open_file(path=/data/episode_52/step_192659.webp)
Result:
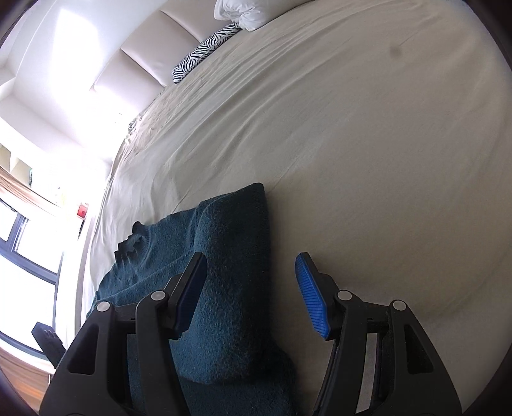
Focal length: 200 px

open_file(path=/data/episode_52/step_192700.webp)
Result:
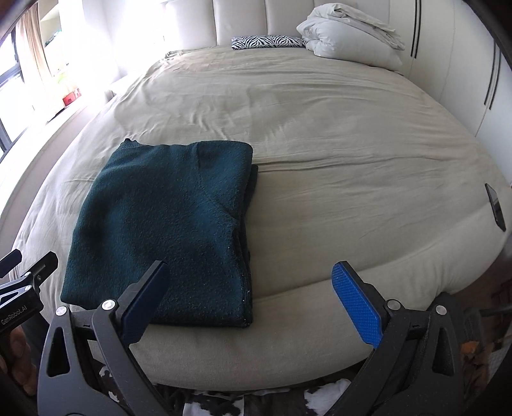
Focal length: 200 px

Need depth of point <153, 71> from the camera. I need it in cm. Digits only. 89.4
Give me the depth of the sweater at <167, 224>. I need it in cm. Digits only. 19.6
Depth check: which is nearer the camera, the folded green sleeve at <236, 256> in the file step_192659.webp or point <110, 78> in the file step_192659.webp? folded green sleeve at <236, 256> in the file step_192659.webp
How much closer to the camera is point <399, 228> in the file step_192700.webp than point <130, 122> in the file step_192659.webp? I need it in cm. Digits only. 127.2
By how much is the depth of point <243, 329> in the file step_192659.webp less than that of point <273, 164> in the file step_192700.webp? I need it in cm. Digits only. 18.7
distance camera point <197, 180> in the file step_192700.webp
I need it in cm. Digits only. 23.7
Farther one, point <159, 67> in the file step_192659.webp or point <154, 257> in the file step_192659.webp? point <159, 67> in the file step_192659.webp
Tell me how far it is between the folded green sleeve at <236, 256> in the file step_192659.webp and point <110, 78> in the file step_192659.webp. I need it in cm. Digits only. 190.2
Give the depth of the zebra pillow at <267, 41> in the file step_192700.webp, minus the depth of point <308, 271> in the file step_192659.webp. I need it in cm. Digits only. 101.3
